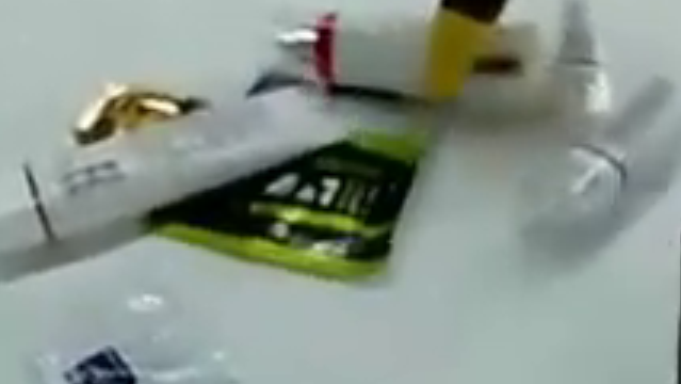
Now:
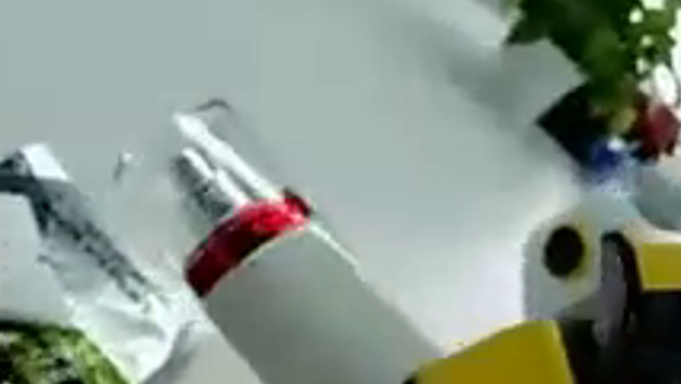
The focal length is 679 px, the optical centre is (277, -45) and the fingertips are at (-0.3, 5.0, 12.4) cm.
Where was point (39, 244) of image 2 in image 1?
[308, 104]
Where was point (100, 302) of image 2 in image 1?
[364, 111]
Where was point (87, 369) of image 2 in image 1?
[376, 146]
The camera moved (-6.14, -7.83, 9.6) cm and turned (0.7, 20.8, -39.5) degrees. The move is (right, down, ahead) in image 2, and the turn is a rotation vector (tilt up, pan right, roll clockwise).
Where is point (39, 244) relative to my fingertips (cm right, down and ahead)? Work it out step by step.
Match in image 1: (308, 104)
Lens distortion: too large to triangulate
Depth by eye ~ 23.6 cm
Right of the camera ~ -9.3 cm
Down from the camera ~ 11.3 cm
Offset = (right, down, depth) - fingertips = (-9.3, 11.3, 23.6) - (-0.3, 5.0, 12.4) = (-9.0, 6.3, 11.2) cm
Between the fingers? no
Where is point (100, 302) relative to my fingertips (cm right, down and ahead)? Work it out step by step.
Match in image 1: (364, 111)
Lens distortion: too large to triangulate
Depth by eye ~ 23.9 cm
Right of the camera ~ -7.1 cm
Down from the camera ~ 13.8 cm
Offset = (right, down, depth) - fingertips = (-7.1, 13.8, 23.9) - (-0.3, 5.0, 12.4) = (-6.8, 8.8, 11.5) cm
Between the fingers? no
